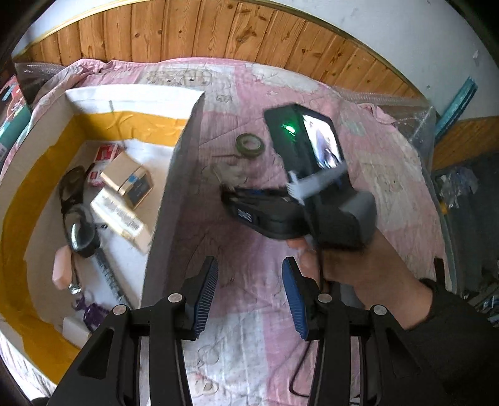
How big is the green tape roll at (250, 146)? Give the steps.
Physical size ~ 5.1 cm
Edges: (236, 138), (262, 153)
Size in the image = sqrt((262 - 236)**2 + (153 - 138)**2) = 30 px
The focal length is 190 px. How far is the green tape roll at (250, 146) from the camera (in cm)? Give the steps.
Depth = focal length * physical size / size in the image = 190 * 5.1 / 30 = 32.3 cm
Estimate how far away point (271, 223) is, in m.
0.148
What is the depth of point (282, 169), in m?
0.312
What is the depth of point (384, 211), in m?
0.349
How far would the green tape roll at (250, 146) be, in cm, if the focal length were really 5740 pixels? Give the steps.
Depth = focal length * physical size / size in the image = 5740 * 5.1 / 30 = 975.8 cm
